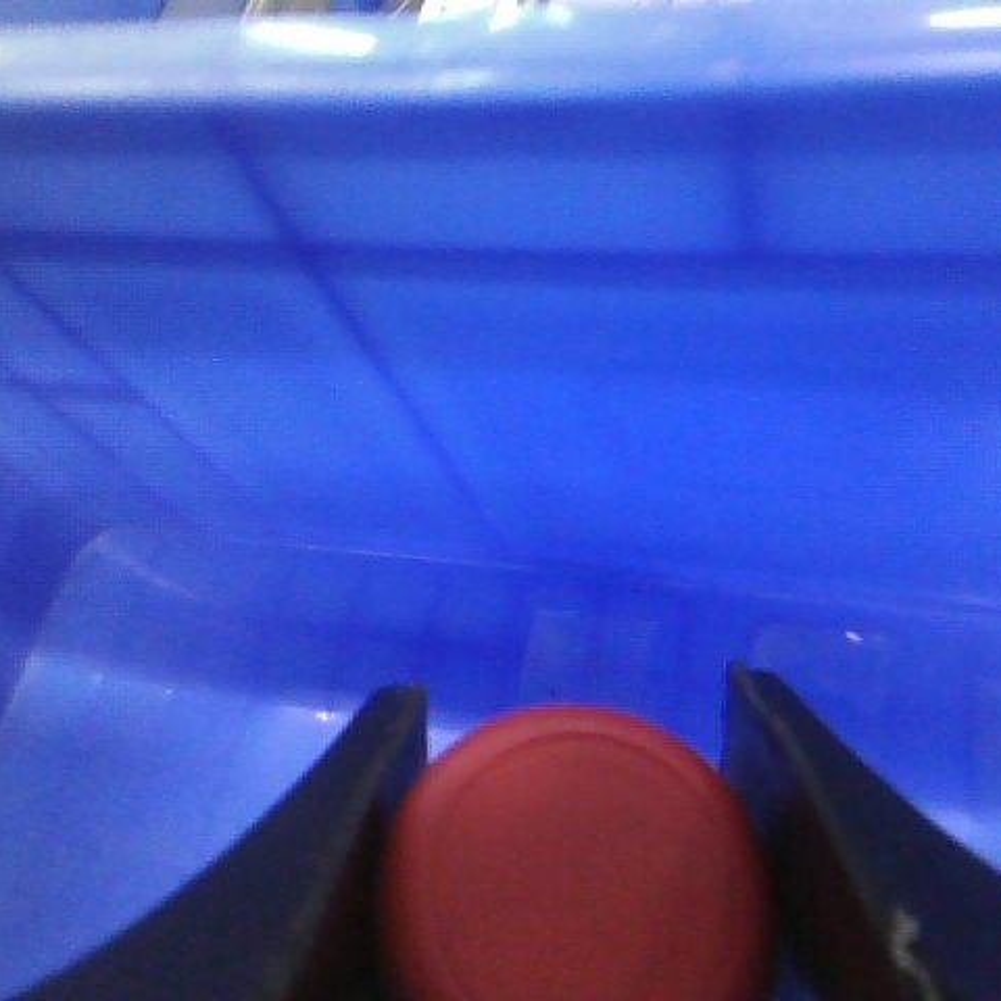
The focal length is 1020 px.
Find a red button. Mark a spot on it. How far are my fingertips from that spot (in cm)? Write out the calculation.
Where the fingertips would meet: at (576, 756), depth ~ 11.7 cm
Red button: at (574, 860), depth ~ 8.7 cm
Ahead = object depth - fingertip depth = 8.7 - 11.7 = -3.0 cm
Right of the fingertips ~ 0.0 cm
Down from the fingertips ~ 0.1 cm
Straight-line distance = sqrt(ahead**2 + right**2 + down**2) = sqrt((-3.0)**2 + 0.0**2 + 0.1**2) = 3.0 cm
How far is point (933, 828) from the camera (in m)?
0.08
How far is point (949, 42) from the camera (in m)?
0.11
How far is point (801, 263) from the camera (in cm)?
13.5
